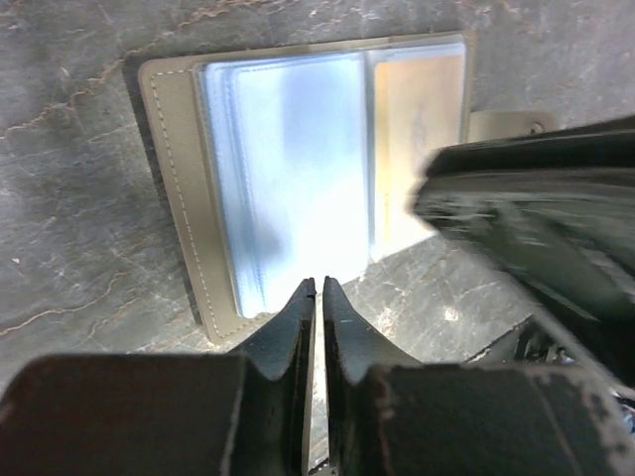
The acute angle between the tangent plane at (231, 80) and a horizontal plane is 2 deg.
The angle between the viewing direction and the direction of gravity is 42 deg.
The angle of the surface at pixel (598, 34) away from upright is 90 deg.
